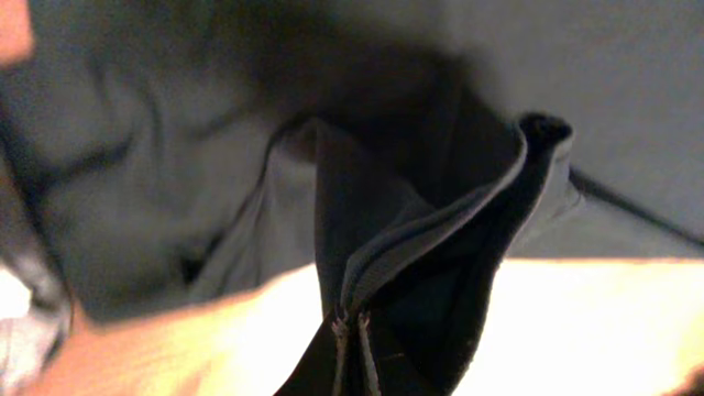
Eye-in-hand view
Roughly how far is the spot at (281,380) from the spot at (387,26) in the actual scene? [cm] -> around 25.0cm
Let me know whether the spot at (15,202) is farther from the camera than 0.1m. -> yes
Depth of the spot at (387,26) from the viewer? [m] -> around 0.219m
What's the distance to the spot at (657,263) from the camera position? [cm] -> around 26.5cm
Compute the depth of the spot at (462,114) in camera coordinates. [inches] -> around 9.1in
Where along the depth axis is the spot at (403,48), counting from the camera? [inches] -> around 8.7in
